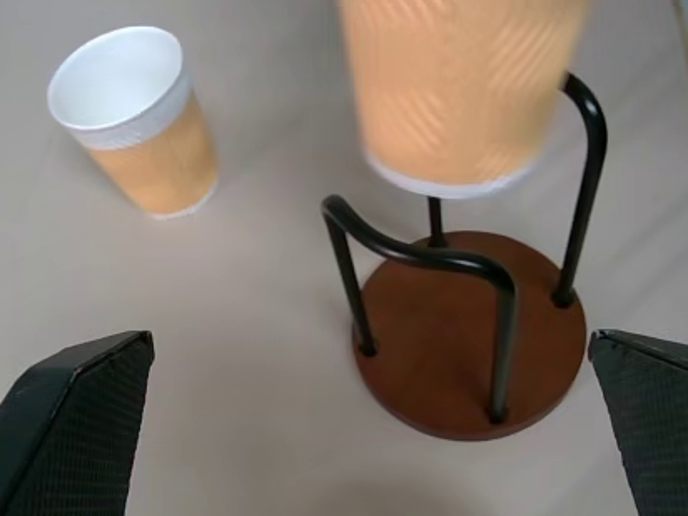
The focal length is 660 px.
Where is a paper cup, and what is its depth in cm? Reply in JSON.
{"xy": [121, 92], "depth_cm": 35.3}
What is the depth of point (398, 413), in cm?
29.2
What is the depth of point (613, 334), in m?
0.100
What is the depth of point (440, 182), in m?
0.199
